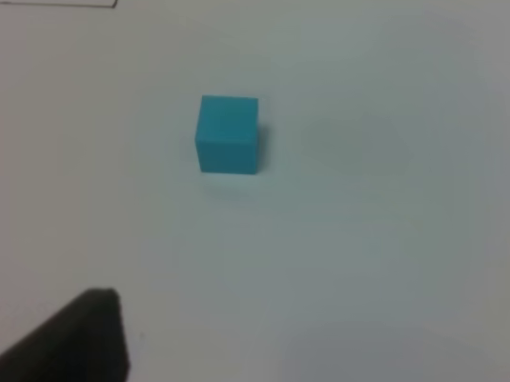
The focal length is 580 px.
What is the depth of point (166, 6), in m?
0.526
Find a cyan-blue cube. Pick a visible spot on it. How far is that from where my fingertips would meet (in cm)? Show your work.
Where the fingertips would meet: pixel (315, 306), depth ≈ 12.0 cm
Cyan-blue cube: pixel (228, 122), depth ≈ 39.8 cm
Ahead = object depth - fingertip depth = 39.8 - 12.0 = 27.8 cm
Right of the fingertips ≈ -5.4 cm
Down from the fingertips ≈ -5.7 cm
Total distance = √(ahead² + right² + down²) = √(27.8² + (-5.4)² + (-5.7)²) = 28.9 cm
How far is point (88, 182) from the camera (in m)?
0.409
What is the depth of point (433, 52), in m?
0.506
